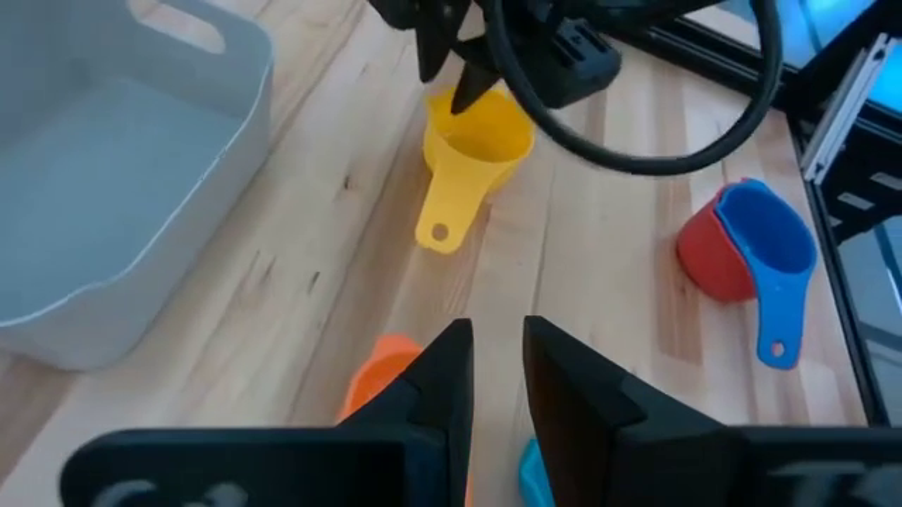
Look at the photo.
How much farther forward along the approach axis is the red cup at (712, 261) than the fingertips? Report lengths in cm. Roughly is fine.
Roughly 22 cm ahead of the tips.

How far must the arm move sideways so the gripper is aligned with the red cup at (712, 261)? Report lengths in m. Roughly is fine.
My estimate is 0.18 m right.

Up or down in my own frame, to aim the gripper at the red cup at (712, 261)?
Go down.

